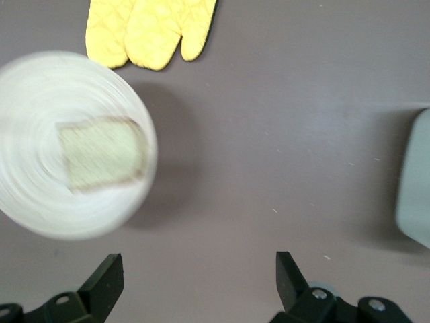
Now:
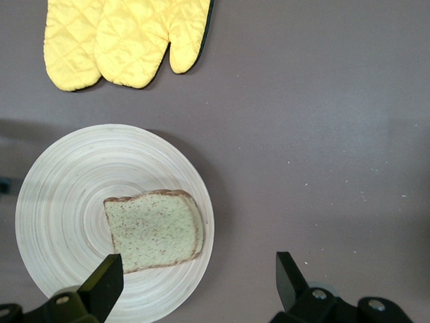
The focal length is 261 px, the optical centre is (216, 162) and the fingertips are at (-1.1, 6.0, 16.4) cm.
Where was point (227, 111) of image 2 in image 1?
[222, 92]
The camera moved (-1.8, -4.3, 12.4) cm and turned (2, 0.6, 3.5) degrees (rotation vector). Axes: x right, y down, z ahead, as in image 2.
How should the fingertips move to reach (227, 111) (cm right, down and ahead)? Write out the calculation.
Match in image 1: (222, 92)
Lens distortion: small
Without the rotation = (222, 92) rotated by (-2, -0.6, -3.5) degrees = (215, 102)
Parallax in x = 215 − 227 = -12 px
Pixels from centre = 215 − 216 = -1 px
Depth = (focal length × move right − pixels from centre × move ahead) / parallax = (261 × (-1.8) − (-1) × 12.4) / (-12) = (-469.8 − (-12.4)) / (-12) = -457.4 / (-12) = 38.1 cm
Right of the camera = (x − centre x) × depth / focal length = (227 − 216) × 38.1 / 261 = 1.6 cm
Down from the camera = (y − centre y) × depth / focal length = (111 − 162) × 38.1 / 261 = -7.4 cm
From the fingertips = (right, down, depth) − fingertips = (1.6, -7.4, 38.1) − (-1.1, 6.0, 16.4) = (2.7, -13.4, 21.7) cm
Between the fingers? no
